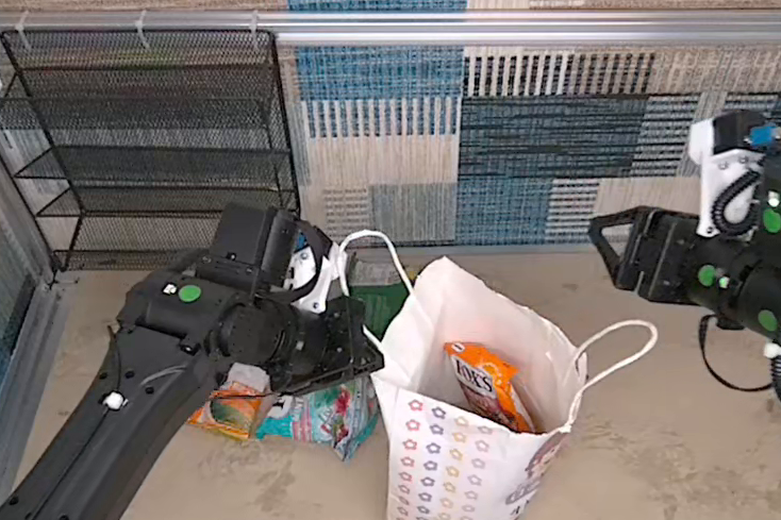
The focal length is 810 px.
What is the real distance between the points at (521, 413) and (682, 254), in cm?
34.9
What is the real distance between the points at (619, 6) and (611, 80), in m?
0.108
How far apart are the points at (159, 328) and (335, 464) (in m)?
0.482
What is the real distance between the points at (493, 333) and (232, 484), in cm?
37.1
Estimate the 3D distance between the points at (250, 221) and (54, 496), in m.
0.247
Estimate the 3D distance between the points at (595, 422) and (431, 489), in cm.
32.7
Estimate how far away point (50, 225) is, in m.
1.225
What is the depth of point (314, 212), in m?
1.219
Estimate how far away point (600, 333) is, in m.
0.740
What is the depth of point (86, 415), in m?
0.498
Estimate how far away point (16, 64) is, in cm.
96.9
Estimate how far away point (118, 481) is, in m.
0.491
